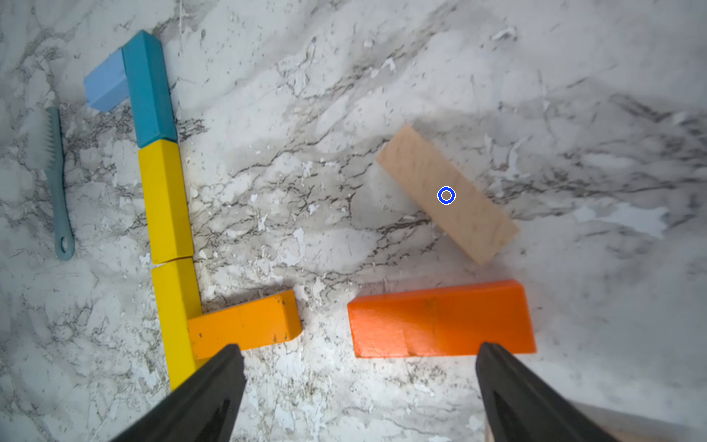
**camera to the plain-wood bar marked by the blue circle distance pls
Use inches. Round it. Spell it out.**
five inches

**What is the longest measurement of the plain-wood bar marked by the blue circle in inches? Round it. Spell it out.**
three inches

